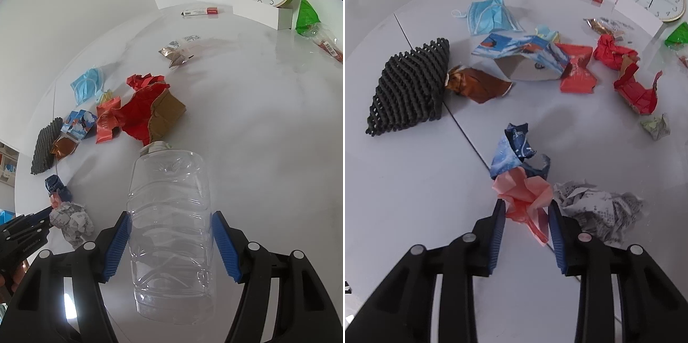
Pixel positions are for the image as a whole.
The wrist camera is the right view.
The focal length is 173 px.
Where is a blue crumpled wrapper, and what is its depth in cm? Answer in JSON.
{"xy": [515, 150], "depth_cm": 10.6}
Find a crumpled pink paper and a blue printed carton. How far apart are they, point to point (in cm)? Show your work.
Crumpled pink paper: at (524, 193), depth ≈ 11.8 cm
Blue printed carton: at (523, 52), depth ≈ 14.7 cm
Offset across the image ≈ 13.2 cm
Depth offset = 14.7 − 11.8 = 2.9 cm
Distance = √(offset across the image² + depth offset²) = √(13.2² + 2.9²) = 13.5 cm
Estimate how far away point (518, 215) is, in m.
0.12
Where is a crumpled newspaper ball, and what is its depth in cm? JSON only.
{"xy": [599, 206], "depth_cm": 10.3}
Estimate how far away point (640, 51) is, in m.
0.28
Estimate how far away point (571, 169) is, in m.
0.16
